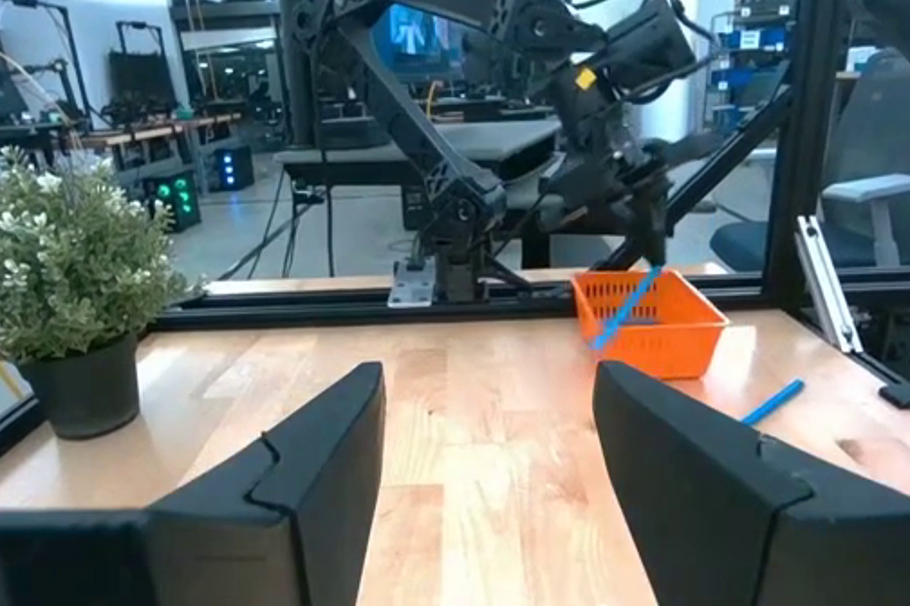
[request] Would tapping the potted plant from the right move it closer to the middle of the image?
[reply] no
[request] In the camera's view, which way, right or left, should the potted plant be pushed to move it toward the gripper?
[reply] right
